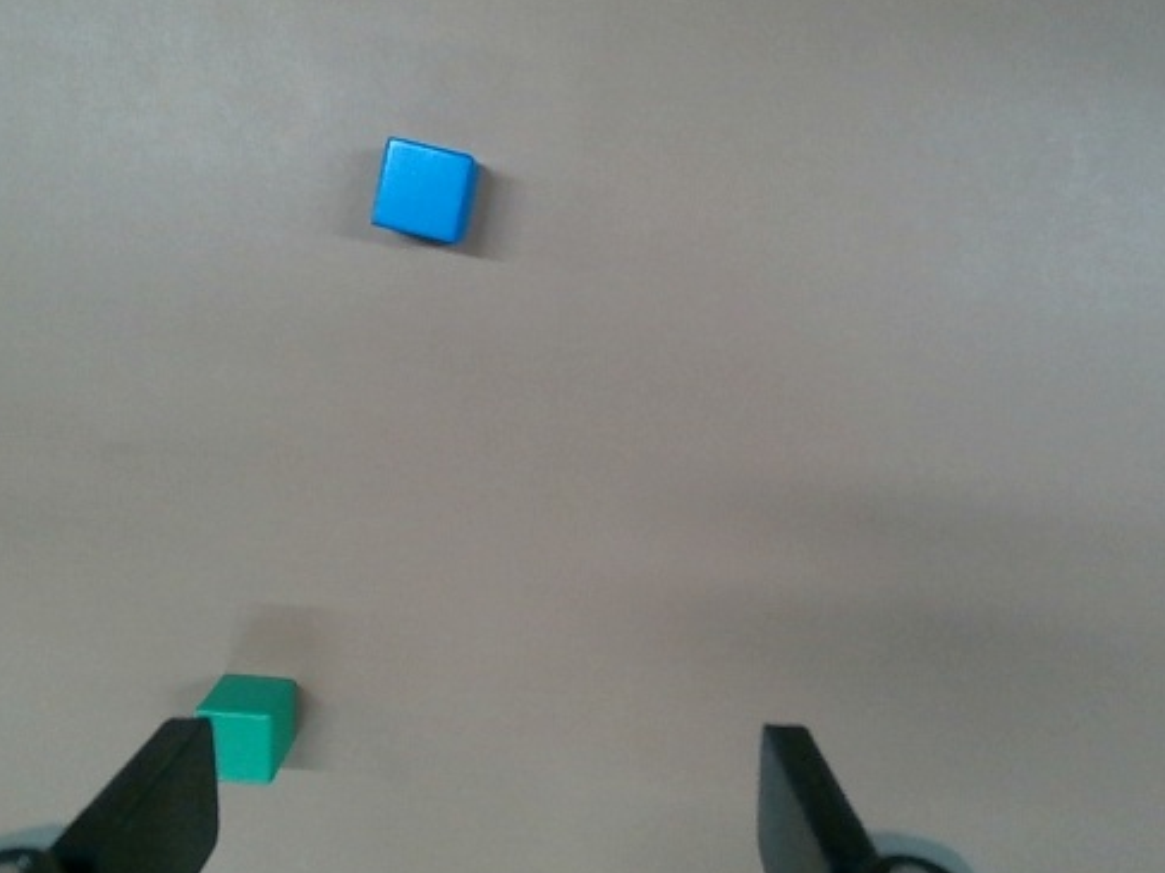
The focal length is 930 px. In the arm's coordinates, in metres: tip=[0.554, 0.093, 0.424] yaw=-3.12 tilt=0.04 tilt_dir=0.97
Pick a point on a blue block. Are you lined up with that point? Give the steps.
Blue block: at (427, 180)
Going straight down, the gripper lands at: (550, 404)
Offset right in the picture ≈ -0.066 m
Offset up in the picture ≈ 0.135 m
Picture right, in the arm's axes = (cos(yaw), sin(yaw)) = (cos(-3.12), sin(-3.12)) = (-1.000, -0.022)
Picture up, in the arm's axes = (-sin(yaw), cos(yaw)) = (0.022, -1.000)
Move = offset right × picture right + offset up × picture up = -0.066 × (-1.000, -0.022) + 0.135 × (0.022, -1.000) = (0.069, -0.134) m
Target = tip + move = (0.554, 0.093) + (0.069, -0.134) = (0.623, -0.041) m
Length of the move = √(0.069² + (-0.134)²) = 0.151 m
Lined up (within 0.02 m)? 0.151 ≥ 0.02, so no
